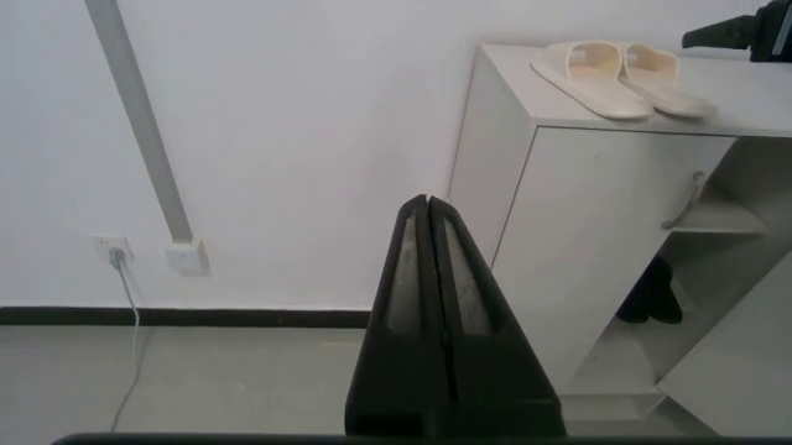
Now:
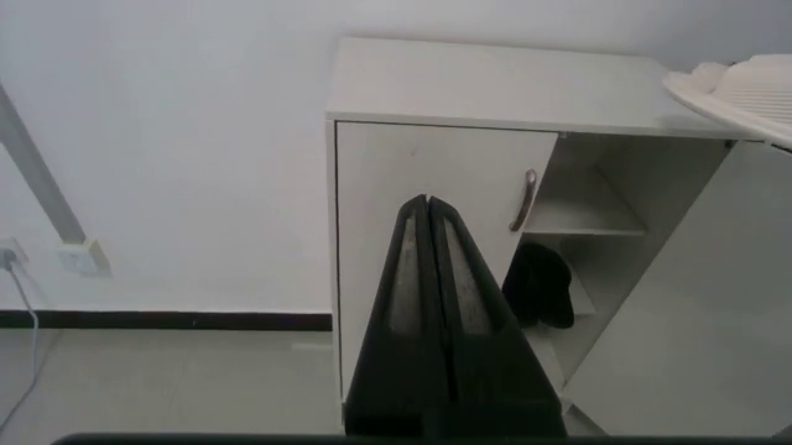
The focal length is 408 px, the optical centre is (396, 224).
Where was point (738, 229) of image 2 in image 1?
out of view
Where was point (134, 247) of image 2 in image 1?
[238, 247]
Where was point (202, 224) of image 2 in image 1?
[308, 224]
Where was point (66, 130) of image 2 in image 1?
[195, 134]
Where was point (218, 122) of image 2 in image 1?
[341, 125]
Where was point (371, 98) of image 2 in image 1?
[562, 104]
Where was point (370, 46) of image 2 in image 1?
[512, 51]
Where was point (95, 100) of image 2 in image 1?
[228, 105]
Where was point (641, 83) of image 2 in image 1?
[784, 85]
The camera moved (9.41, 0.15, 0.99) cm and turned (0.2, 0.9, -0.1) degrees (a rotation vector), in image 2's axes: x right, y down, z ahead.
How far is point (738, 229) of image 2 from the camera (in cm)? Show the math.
Match in image 1: out of view, so can't triangulate
Depth by eye ≈ 24.3 cm
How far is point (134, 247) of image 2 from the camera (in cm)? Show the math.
Match in image 1: (238, 247)
Lens distortion: small
Corrected for the turn = (238, 247) rotated by (-0.2, -0.9, 0.1) degrees = (231, 248)
Parallax in x = 231 - 134 = 97 px
Pixels from centre = 231 - 396 = -165 px
Depth = (focal length * move right - pixels from centre * move ahead) / parallax = (408 * 9.41 - (-165) * 0.99) / 97 = (3839.28 - (-163.35)) / 97 = 4002.63 / 97 = 41.3 cm
